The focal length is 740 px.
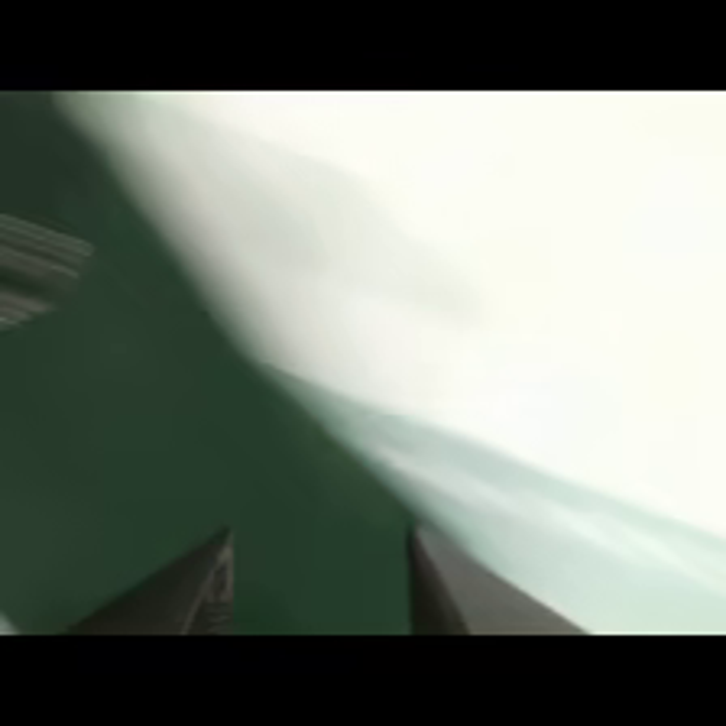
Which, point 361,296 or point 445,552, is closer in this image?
point 445,552

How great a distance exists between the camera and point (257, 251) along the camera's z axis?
28.1cm

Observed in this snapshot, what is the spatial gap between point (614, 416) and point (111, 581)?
21.1 cm

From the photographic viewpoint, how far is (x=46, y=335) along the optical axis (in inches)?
11.65

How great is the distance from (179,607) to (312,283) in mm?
164

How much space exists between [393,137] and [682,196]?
100 millimetres

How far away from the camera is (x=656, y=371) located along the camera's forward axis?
0.270 meters

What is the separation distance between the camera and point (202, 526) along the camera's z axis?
0.305m

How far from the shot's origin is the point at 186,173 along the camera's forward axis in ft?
0.910

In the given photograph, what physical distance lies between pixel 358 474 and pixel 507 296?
90 mm

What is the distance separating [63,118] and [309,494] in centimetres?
17.2

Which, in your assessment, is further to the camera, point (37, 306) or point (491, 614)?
point (37, 306)

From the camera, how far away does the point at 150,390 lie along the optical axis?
298mm

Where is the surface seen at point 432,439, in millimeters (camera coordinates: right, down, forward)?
(46, 14, 290)

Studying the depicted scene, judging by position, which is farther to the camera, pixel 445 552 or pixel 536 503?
pixel 536 503

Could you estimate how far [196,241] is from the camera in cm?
28.3

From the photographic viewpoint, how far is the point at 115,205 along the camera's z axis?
0.283 metres

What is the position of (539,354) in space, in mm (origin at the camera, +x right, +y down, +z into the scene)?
(83, -18, 275)

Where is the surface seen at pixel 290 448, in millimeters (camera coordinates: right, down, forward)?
(-10, 18, 298)

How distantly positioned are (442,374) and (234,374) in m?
0.081

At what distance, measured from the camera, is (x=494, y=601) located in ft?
0.479
